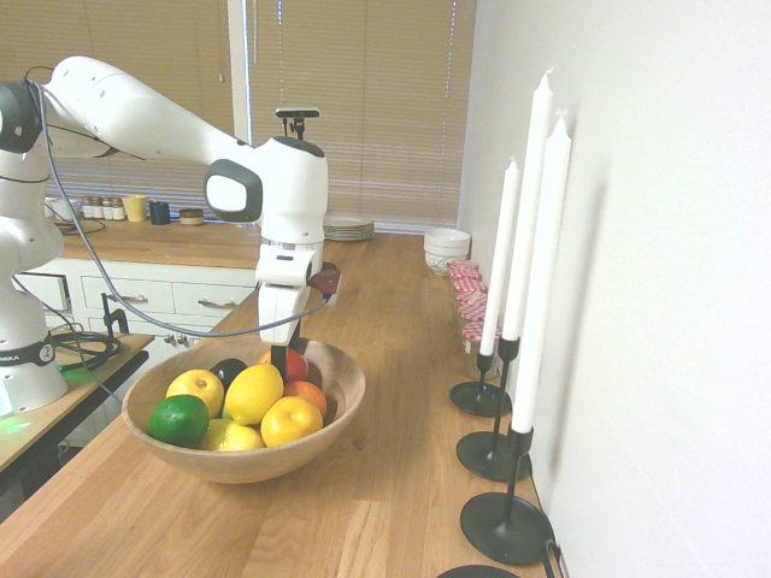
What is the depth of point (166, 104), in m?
0.71
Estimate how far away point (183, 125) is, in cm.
72.9
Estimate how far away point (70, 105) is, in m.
0.69
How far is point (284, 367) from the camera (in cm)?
66.5
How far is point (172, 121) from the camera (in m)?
0.72
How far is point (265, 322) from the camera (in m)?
0.60
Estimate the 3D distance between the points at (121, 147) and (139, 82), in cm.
10.0
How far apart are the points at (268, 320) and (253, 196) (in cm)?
16.2
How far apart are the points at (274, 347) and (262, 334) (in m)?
0.06
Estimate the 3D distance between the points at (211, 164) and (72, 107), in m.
0.25
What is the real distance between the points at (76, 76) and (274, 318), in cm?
47.0
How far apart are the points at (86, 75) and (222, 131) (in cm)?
19.5
